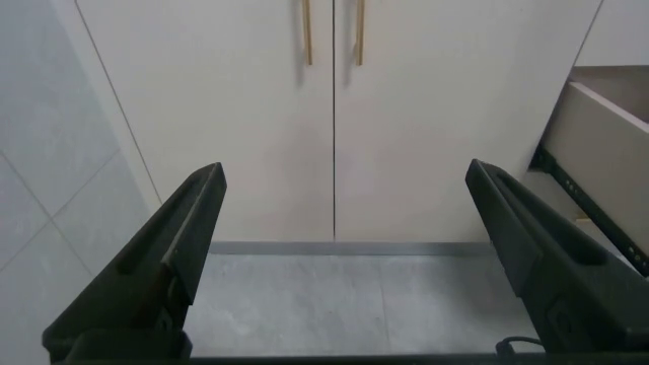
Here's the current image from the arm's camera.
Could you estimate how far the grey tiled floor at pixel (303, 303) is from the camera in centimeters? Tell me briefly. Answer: Somewhere near 85.2cm.
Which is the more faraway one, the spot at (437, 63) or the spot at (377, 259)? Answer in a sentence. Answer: I'd go with the spot at (377, 259).
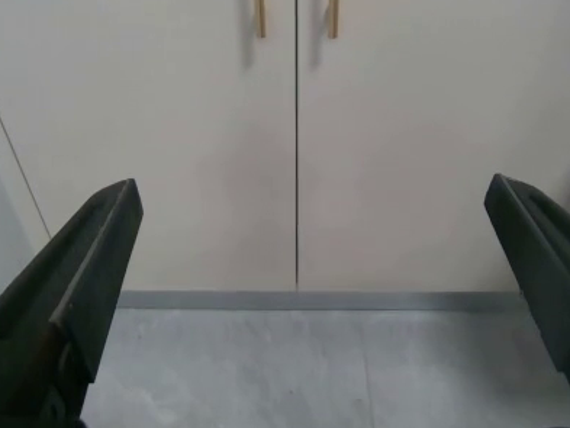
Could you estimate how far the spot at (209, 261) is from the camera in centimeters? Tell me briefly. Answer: Somewhere near 81.2cm.
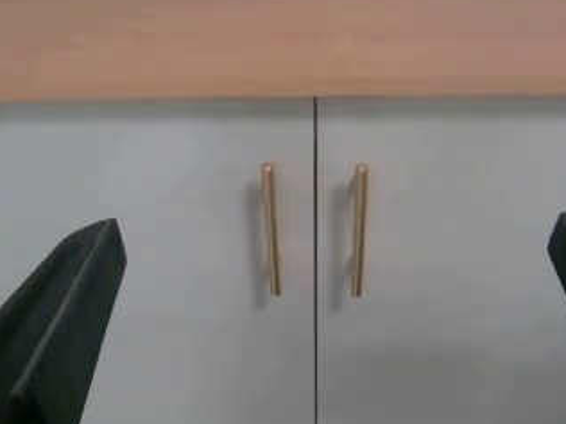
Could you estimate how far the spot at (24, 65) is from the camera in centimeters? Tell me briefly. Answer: Somewhere near 50.7cm.
